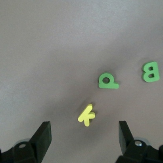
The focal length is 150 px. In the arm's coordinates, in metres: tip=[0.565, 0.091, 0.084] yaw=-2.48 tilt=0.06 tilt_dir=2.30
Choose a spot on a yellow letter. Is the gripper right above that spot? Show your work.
Yellow letter: pixel (86, 114)
Spot straight below the gripper: (87, 97)
Gap right in the picture ≈ -0.002 m
Gap up in the picture ≈ -0.026 m
Picture right, in the arm's axes = (cos(yaw), sin(yaw)) = (cos(-2.48), sin(-2.48)) = (-0.789, -0.614)
Picture up, in the arm's axes = (-sin(yaw), cos(yaw)) = (0.614, -0.789)
Move = gap right × picture right + gap up × picture up = -0.002 × (-0.789, -0.614) + (-0.026) × (0.614, -0.789) = (-0.014, 0.022) m
New position = tip + move = (0.565, 0.091) + (-0.014, 0.022) = (0.551, 0.113) m
Length of the move = √((-0.014)² + 0.022²) = 0.026 m
Lined up (within 0.02 m)? 0.026 ≥ 0.02, so no
